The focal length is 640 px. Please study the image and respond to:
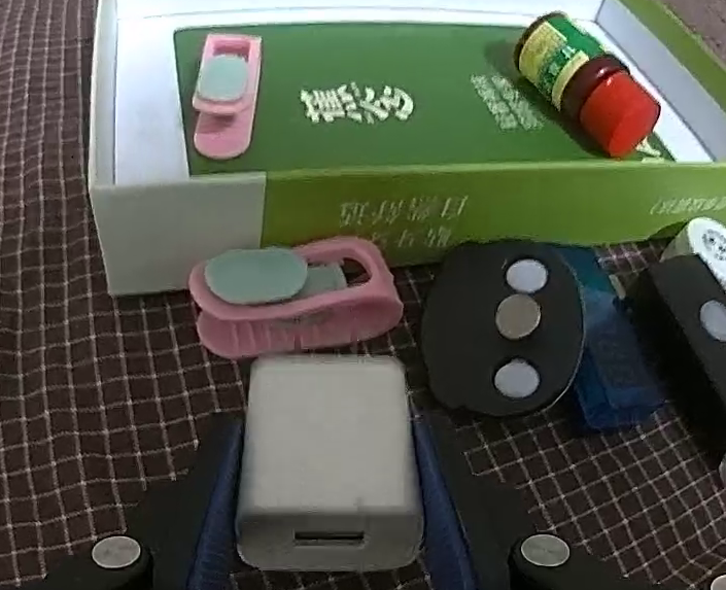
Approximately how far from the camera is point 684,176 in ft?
0.564

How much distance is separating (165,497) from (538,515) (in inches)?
3.39

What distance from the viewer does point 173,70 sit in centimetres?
20.8

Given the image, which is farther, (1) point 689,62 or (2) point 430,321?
(1) point 689,62

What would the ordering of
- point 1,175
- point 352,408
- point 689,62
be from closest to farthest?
point 352,408 < point 1,175 < point 689,62

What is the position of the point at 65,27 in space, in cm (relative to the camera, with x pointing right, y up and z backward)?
(-11.9, 10.8, -21.9)

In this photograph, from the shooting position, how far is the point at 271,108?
0.661ft

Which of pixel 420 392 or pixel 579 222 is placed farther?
pixel 579 222

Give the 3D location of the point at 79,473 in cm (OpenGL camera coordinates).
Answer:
(-5.9, -3.9, -12.1)

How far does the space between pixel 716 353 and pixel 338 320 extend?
0.329 feet

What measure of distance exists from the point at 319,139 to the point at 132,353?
0.092m

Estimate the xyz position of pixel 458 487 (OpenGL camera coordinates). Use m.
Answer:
(0.015, -0.030, -0.096)

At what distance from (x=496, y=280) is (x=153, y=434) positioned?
0.289ft

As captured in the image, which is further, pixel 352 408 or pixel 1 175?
pixel 1 175

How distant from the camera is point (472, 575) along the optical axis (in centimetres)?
7.8

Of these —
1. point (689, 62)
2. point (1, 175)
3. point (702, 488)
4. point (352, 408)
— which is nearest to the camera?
point (352, 408)

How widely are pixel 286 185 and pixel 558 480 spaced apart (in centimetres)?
9.3

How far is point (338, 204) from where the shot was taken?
14.3 cm

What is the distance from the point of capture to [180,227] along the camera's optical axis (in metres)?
0.135

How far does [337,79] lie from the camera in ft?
0.716

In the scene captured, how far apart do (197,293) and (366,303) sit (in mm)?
38

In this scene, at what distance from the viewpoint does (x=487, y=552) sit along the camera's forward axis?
0.082 metres

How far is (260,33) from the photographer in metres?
0.230
